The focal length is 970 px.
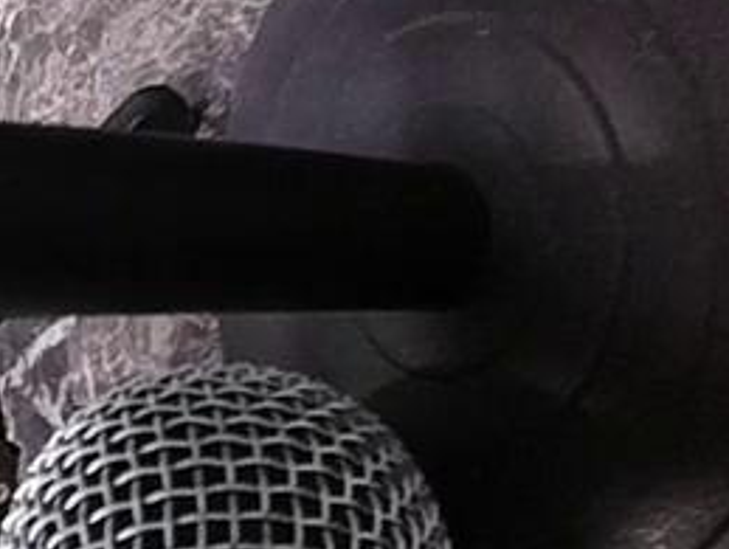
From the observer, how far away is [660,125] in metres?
0.09

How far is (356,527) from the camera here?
9.0 centimetres

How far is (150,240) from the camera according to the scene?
0.254 ft

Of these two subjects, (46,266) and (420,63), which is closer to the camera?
(46,266)

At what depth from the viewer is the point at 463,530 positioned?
0.357 ft

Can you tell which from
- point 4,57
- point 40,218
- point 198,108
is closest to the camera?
point 40,218

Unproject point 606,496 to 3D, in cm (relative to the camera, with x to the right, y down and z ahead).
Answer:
(2.5, 2.2, 9.6)

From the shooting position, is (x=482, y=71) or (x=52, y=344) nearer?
(x=482, y=71)

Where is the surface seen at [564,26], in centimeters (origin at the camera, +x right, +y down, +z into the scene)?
(2.1, -2.6, 9.9)

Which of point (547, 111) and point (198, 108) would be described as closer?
point (547, 111)

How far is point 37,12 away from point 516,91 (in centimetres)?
17.4

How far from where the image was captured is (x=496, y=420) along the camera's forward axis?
10.5 centimetres

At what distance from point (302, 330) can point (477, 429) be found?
0.104 feet

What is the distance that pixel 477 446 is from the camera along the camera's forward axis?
10.7cm

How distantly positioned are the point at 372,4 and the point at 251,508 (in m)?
0.07

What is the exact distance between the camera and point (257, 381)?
9.7 centimetres

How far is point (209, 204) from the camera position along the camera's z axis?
81 mm

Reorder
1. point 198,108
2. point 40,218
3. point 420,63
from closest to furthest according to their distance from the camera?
point 40,218
point 420,63
point 198,108

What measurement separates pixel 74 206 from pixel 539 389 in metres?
0.05

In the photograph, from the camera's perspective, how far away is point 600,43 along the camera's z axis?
9.7 cm

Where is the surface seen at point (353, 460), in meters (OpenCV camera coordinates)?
(-0.001, 0.018, 0.093)

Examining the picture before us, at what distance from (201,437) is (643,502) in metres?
0.04

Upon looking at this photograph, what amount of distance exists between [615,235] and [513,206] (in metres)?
0.01
